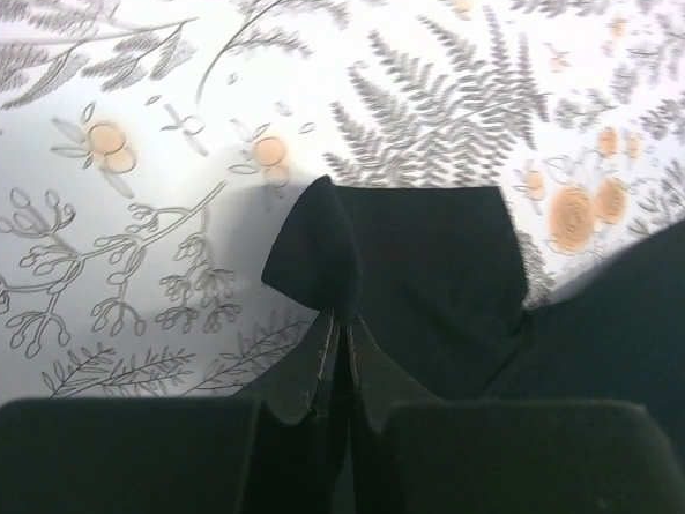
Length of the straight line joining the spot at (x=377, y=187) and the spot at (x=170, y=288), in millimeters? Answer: 98
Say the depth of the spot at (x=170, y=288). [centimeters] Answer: 16.6
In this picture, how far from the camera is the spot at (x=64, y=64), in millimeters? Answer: 144
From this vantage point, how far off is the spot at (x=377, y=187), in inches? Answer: 8.1
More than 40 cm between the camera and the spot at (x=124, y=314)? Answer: no
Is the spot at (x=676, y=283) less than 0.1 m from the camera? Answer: no
